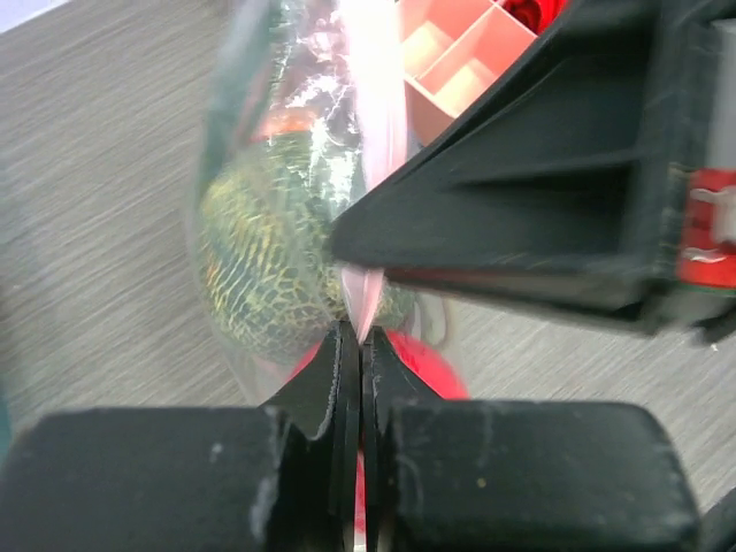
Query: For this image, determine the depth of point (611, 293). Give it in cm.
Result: 8.0 centimetres
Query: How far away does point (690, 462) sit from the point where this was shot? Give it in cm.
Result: 37.5 centimetres
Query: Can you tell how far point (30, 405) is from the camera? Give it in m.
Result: 0.352 metres
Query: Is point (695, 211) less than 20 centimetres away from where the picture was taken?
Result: yes
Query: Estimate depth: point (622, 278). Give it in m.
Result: 0.076 metres
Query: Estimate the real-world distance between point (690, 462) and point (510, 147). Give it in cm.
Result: 40.4 centimetres
